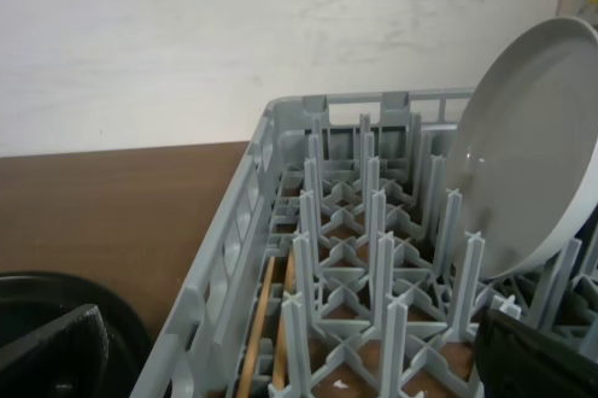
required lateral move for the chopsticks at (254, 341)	Left.
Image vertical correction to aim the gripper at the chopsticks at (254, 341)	Down.
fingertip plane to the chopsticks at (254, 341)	5 inches.
